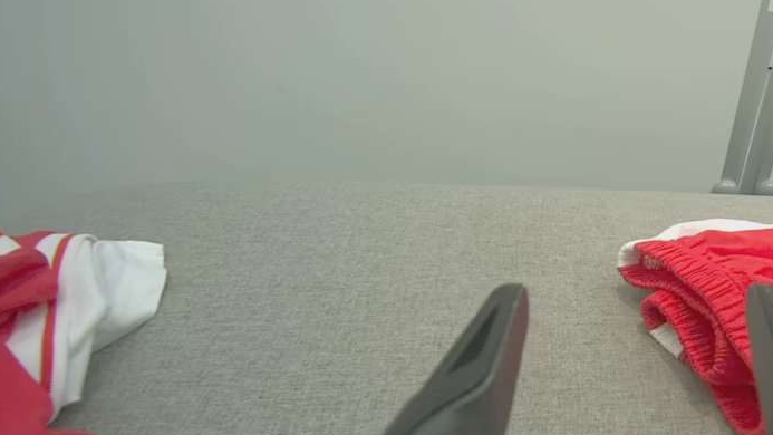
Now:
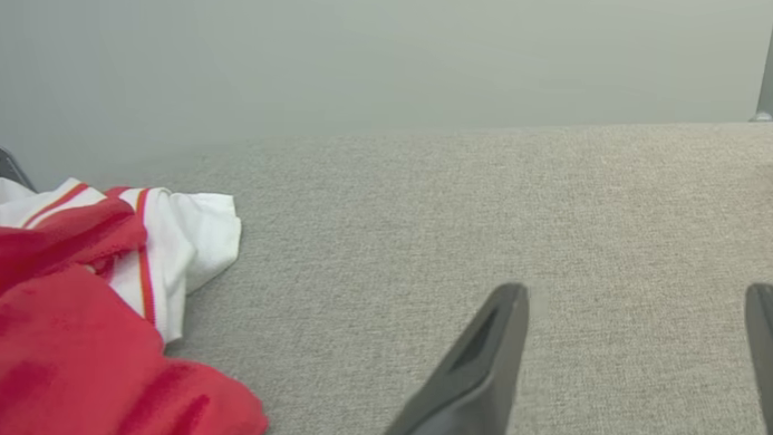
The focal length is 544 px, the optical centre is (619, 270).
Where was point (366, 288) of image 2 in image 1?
[285, 354]
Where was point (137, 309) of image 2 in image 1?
[32, 371]
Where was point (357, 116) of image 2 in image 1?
[322, 158]
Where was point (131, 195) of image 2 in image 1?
[49, 244]
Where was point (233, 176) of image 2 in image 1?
[170, 222]
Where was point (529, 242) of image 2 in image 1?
[464, 312]
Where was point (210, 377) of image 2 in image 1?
out of view
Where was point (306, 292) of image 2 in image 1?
[221, 356]
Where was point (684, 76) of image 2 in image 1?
[651, 140]
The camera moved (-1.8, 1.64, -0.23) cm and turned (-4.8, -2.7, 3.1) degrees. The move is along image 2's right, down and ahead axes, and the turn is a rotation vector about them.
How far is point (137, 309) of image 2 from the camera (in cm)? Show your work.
Match in image 1: (32, 371)
Lens distortion: too large to triangulate
Depth by eye ≈ 20.3 cm
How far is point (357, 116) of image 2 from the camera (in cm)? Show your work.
Match in image 1: (322, 158)
Lens distortion: small
Without the rotation = (322, 158) rotated by (4.8, 2.7, -3.1) degrees = (342, 129)
Disparity in x = 342 - 357 = -15 px
Pixels from centre = 342 - 619 = -277 px
Depth = (focal length · move right - pixels from centre · move ahead) / disparity = (544 · (-1.8) - (-277) · (-0.23)) / (-15) = (-979.2 - 63.71) / (-15) = -1042.91 / (-15) = 69.5 cm
